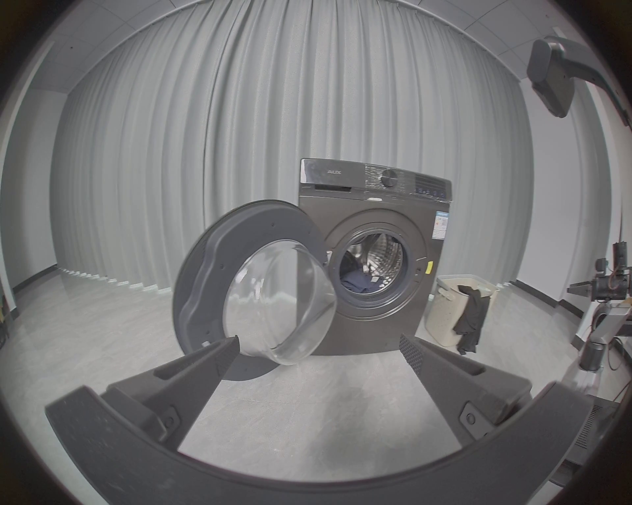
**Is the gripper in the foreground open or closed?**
The gripper is open.

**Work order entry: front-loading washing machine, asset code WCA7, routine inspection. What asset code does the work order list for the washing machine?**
The asset code listed for the washing machine is WCA7.

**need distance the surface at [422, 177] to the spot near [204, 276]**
28 in

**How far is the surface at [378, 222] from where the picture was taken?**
23 in

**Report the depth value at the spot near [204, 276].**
9 in

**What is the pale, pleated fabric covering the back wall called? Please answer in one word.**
Curtain

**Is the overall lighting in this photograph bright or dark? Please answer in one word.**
Bright

